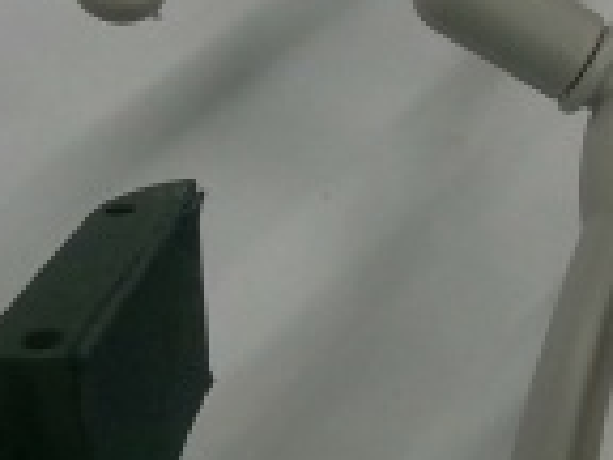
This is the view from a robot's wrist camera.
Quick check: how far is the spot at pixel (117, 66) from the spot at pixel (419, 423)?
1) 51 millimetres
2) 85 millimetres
2

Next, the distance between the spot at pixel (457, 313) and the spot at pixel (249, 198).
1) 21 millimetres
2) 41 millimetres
2

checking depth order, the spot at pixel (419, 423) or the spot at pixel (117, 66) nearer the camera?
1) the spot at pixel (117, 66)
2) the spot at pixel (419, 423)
2

